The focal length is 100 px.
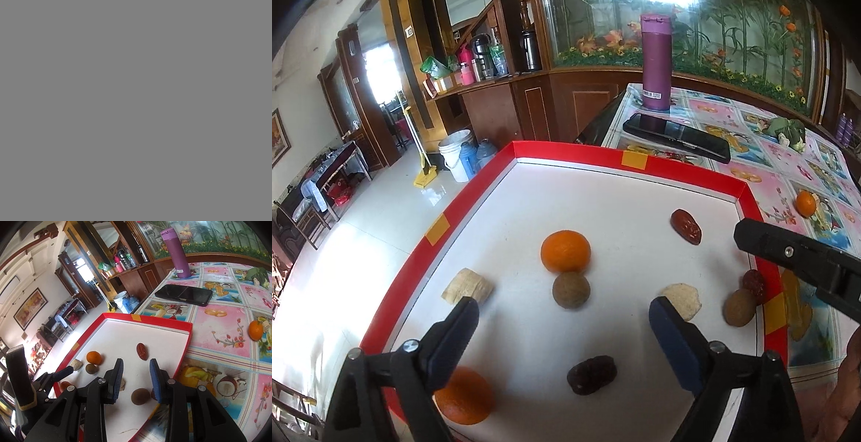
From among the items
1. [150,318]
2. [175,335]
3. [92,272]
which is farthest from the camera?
[92,272]

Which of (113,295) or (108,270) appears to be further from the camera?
(113,295)

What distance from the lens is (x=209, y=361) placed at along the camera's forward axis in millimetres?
124

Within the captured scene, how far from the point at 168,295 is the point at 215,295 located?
13.9 cm

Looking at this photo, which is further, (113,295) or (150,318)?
(113,295)

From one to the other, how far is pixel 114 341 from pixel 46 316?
16.636 feet

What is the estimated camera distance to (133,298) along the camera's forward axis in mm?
1531

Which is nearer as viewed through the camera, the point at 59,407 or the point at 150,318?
the point at 59,407

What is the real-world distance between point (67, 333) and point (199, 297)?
3.871 m

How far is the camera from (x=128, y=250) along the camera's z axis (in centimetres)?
119.9

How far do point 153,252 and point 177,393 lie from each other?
5.010 ft

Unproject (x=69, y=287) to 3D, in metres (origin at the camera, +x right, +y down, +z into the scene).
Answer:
(-2.926, -2.126, 3.656)

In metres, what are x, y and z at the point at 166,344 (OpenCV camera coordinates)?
(0.055, 0.018, 0.176)

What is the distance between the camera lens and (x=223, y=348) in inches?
4.81

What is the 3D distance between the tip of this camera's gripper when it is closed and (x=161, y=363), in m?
0.049

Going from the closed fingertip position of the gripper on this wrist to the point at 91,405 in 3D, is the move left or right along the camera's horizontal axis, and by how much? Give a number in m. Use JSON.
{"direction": "left", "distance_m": 0.028}

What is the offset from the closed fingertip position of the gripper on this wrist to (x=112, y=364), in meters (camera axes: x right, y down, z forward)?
(-0.044, 0.021, 0.065)

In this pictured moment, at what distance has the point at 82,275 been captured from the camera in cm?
298.6

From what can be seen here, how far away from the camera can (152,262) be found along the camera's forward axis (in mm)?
1128

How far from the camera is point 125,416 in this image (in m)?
0.118

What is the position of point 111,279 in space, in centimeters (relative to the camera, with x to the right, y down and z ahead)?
(-45.3, -108.0, 181.8)

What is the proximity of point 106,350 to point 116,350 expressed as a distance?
1.21 inches

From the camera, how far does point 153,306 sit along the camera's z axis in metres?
0.285

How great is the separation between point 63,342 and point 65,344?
29.6 centimetres

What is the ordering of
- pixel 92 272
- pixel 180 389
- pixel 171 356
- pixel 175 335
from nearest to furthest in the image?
1. pixel 180 389
2. pixel 171 356
3. pixel 175 335
4. pixel 92 272

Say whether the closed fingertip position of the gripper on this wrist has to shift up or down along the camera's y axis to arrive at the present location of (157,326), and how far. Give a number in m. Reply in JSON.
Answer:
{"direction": "up", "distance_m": 0.052}

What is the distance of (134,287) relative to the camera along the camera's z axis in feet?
4.918
